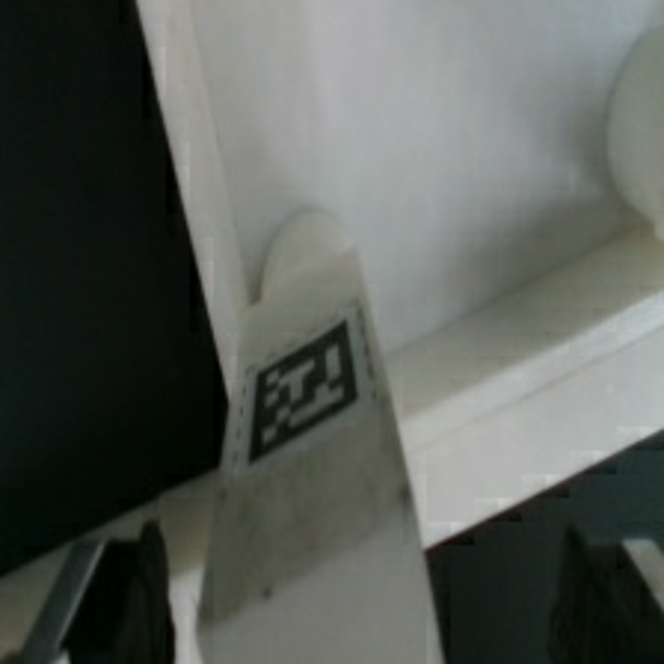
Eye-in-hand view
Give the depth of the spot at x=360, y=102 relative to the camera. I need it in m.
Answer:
0.14m
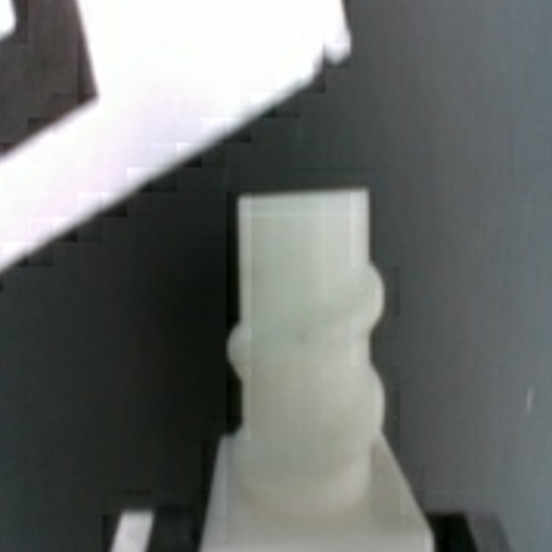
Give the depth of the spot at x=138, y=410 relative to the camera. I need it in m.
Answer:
0.11m
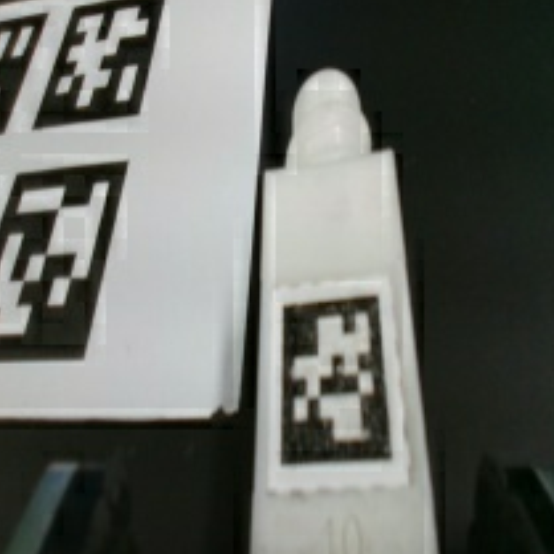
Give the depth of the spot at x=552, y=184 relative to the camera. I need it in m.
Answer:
0.12m
